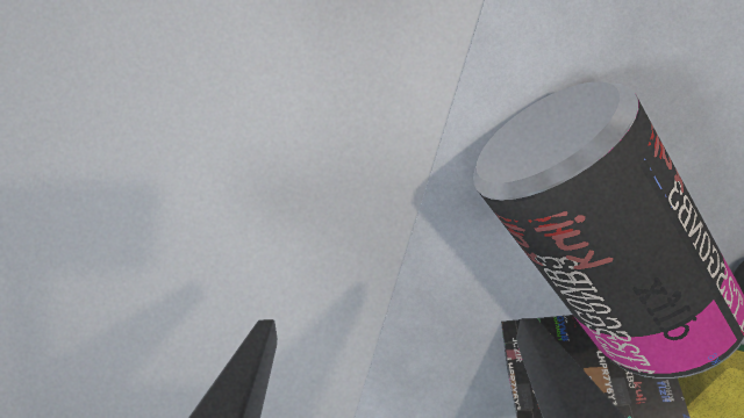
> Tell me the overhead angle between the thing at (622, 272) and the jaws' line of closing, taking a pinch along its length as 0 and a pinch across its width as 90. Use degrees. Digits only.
51
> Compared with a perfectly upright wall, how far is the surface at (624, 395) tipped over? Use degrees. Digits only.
36
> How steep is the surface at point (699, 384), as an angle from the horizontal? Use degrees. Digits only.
89
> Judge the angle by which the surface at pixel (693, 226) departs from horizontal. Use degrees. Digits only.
52
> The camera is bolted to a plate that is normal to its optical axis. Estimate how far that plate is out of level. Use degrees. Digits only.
31
